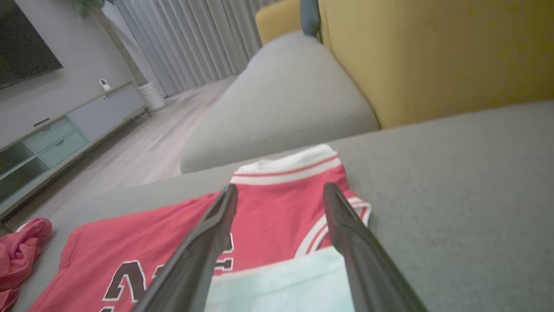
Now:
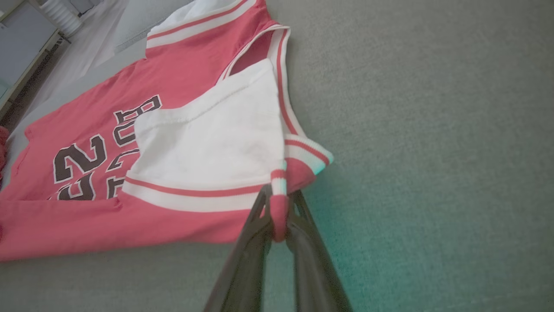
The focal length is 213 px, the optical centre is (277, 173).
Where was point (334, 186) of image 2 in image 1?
out of view
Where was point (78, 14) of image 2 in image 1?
[165, 97]
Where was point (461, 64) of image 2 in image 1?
out of view
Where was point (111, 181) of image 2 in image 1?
out of view
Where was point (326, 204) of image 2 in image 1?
out of view
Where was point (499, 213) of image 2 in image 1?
out of view
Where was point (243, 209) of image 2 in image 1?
out of view
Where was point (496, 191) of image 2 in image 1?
out of view
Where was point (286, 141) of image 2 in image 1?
out of view
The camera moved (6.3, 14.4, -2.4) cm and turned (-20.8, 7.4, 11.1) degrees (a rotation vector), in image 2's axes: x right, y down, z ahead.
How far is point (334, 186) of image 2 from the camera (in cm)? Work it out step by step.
In image 1: out of view, so can't triangulate
Depth ≈ 13.9 cm
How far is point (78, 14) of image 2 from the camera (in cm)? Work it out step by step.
In image 1: (165, 97)
Lens distortion: too large to triangulate
Depth ≈ 291.0 cm
